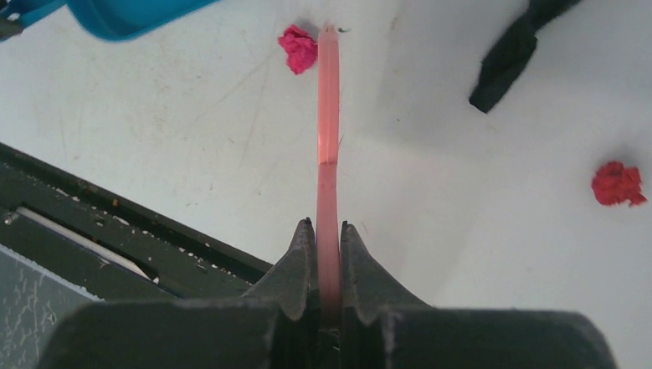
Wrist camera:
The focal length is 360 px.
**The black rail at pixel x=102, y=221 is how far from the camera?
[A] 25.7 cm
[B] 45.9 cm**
B

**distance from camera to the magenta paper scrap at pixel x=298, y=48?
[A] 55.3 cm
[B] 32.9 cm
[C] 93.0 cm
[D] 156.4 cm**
B

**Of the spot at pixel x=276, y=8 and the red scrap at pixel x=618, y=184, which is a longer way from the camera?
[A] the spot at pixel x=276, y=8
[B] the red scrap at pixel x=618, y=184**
A

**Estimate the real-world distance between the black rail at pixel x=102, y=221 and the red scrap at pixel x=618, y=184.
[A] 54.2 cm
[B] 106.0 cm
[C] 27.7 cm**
A

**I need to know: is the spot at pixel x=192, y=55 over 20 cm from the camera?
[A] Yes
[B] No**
A

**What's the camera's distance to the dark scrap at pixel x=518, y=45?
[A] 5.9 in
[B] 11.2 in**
B

